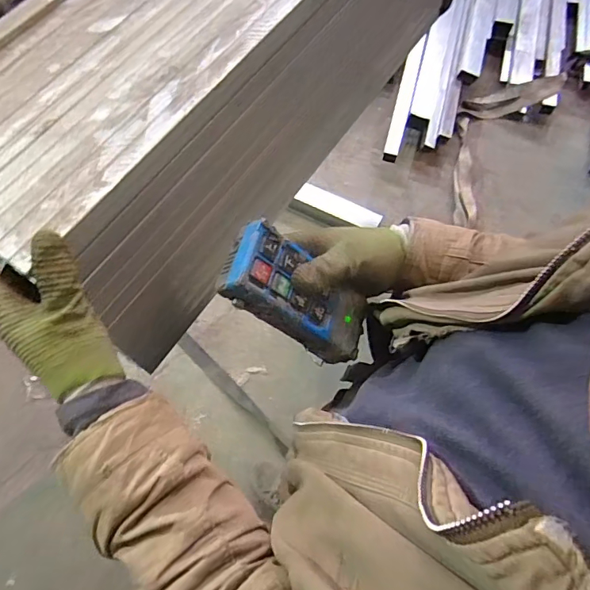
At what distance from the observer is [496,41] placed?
6.834 feet

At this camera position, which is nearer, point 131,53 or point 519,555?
point 519,555

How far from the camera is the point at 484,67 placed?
2015 mm

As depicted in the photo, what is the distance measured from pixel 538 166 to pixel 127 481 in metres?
1.957

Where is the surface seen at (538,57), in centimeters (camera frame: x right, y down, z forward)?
(105.7, -103.0, 203.4)

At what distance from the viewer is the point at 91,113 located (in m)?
0.457

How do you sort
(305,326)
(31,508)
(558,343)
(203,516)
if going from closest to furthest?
(558,343) → (203,516) → (305,326) → (31,508)

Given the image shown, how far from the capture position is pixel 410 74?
1.818m

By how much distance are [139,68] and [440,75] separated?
1.863 m

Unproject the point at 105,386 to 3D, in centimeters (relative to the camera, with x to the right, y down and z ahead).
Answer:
(-15.0, 7.2, 37.1)

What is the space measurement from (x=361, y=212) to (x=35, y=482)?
53.31 inches

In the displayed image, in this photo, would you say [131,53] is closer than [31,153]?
No

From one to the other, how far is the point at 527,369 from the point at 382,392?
163 mm

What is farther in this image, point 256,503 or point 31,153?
point 256,503

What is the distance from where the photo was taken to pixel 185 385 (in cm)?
154.4

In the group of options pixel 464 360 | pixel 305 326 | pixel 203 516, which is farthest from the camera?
pixel 305 326

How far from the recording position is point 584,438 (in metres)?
0.196

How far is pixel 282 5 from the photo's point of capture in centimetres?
49.5

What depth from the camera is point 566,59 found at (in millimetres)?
2053

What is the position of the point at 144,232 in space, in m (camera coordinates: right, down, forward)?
(-0.149, -0.062, 0.465)

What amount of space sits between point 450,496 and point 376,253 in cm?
28.5

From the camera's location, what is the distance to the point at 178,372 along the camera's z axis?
1.554m

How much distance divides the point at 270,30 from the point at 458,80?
1.775 metres
